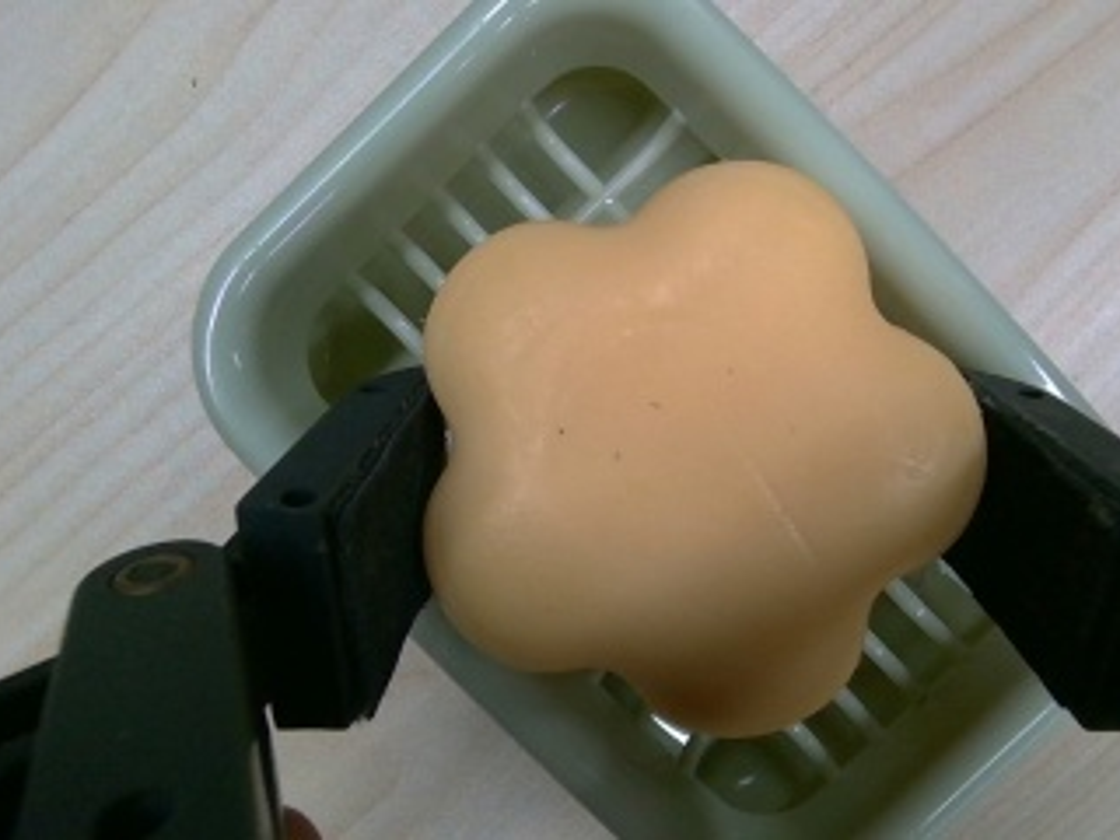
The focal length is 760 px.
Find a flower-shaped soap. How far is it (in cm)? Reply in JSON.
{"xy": [719, 439], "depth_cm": 7.7}
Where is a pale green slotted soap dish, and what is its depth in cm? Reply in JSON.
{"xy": [572, 96], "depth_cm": 11.8}
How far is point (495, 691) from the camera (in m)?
0.10
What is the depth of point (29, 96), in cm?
12.7
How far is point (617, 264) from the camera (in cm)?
8.1
